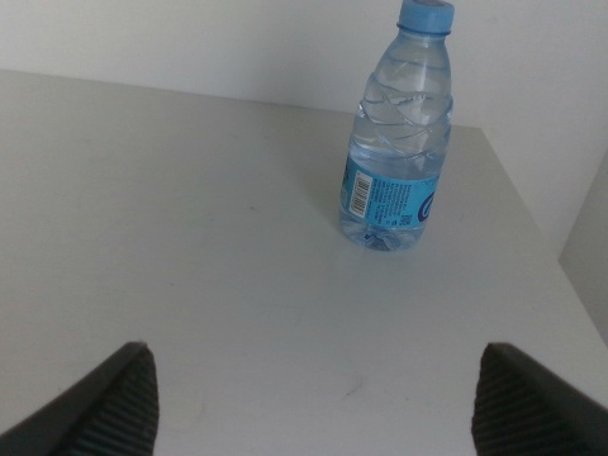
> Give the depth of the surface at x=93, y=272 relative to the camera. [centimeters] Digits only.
36.3
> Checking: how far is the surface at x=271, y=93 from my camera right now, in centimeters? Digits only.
63.8
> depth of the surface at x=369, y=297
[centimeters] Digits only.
37.9
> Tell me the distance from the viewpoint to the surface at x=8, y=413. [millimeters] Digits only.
271
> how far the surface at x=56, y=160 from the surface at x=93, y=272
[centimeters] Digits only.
15.6
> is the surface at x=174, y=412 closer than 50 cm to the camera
yes
